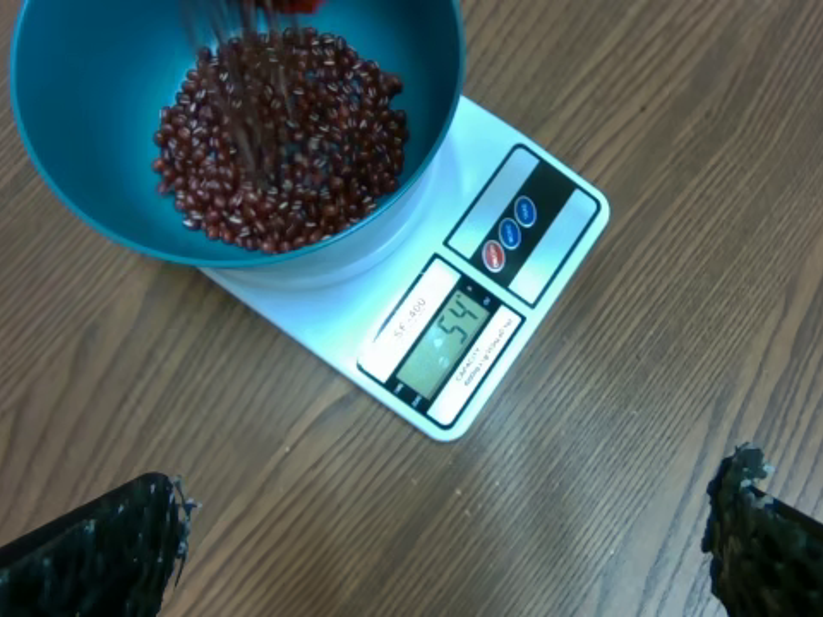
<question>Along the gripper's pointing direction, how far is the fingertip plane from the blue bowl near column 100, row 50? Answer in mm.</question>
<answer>187</answer>
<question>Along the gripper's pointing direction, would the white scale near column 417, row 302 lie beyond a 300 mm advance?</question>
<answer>Nope.</answer>
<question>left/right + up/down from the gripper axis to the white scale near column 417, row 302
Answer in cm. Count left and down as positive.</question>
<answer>[1.6, 4.3]</answer>
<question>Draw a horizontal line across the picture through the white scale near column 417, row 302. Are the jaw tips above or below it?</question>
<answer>Below.</answer>
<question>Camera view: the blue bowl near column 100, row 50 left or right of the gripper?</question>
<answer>left</answer>
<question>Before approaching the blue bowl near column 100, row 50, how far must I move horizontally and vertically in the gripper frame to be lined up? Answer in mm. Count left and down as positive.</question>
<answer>[149, -68]</answer>
